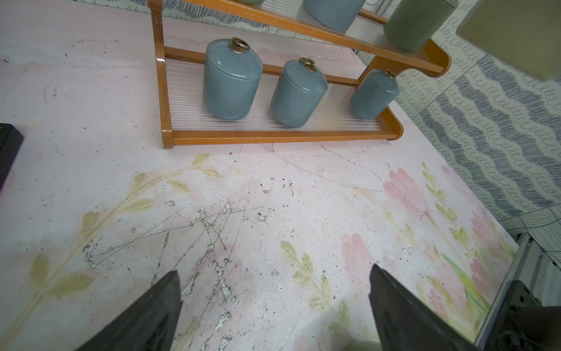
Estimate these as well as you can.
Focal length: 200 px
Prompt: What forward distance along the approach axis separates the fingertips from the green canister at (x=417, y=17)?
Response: 30.9 cm

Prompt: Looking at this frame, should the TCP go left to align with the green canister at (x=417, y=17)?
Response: Nope

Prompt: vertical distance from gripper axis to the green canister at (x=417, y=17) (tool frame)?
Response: 14.8 cm up

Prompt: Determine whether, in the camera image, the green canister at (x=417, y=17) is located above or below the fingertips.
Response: Above

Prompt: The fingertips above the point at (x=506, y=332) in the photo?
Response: Yep

